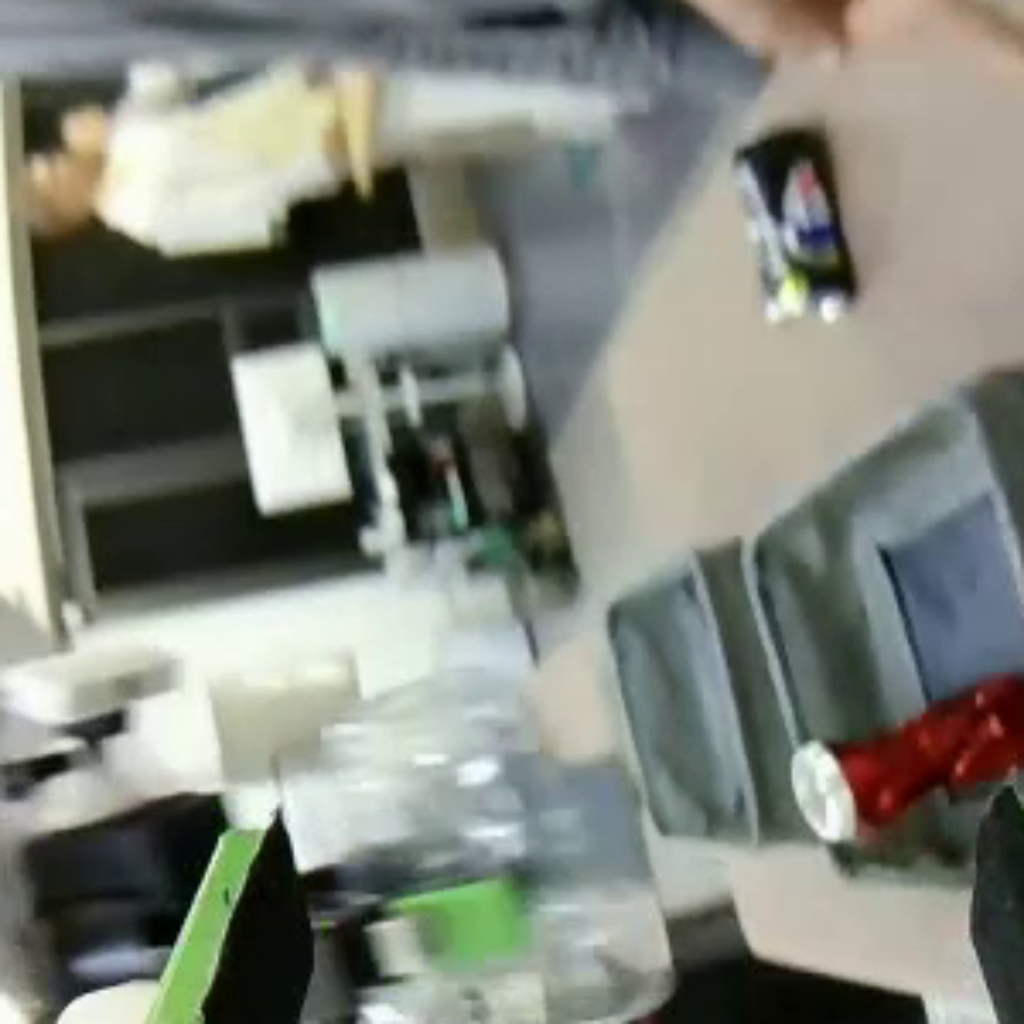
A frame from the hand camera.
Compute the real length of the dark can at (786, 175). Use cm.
11.2
